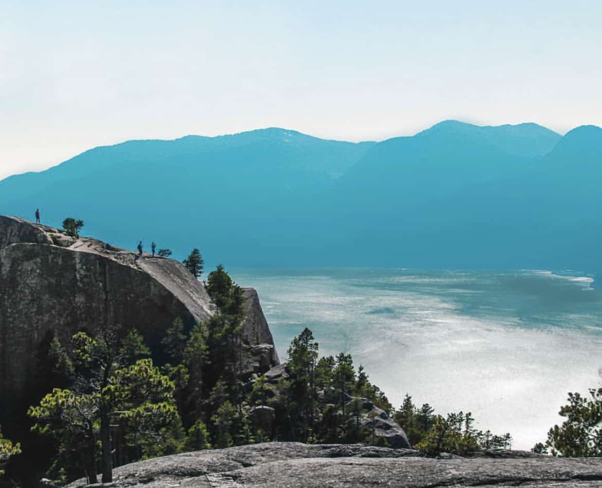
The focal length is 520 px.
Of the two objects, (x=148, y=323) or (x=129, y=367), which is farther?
(x=148, y=323)

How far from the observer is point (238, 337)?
7412 centimetres

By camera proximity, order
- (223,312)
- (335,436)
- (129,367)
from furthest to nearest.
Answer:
(223,312) → (335,436) → (129,367)

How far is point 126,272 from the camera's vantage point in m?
67.9

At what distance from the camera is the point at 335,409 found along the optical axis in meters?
63.9

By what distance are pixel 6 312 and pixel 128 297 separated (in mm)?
14723

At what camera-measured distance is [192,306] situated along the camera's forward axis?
72.3 metres

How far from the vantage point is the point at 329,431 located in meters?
62.4

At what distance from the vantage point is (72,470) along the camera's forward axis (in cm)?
5294

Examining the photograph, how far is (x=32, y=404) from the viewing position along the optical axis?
63.0m

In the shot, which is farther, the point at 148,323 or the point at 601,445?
the point at 148,323

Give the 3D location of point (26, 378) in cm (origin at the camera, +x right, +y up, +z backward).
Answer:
(-3425, -1679, -6431)

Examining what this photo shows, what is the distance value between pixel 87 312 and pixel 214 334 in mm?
16514

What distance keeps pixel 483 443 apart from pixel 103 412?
187 feet

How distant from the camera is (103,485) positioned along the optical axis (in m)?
21.6

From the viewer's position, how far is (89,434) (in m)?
26.1

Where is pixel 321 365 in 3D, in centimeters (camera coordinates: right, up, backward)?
(267, -1598, -6769)

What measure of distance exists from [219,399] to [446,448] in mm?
34711

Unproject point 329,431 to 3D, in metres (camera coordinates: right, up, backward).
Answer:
(3.46, -22.78, -62.44)

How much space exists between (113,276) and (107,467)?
4750 centimetres

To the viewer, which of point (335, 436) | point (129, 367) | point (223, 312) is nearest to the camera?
point (129, 367)

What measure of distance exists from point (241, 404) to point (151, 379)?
3873cm

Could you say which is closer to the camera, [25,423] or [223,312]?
[25,423]
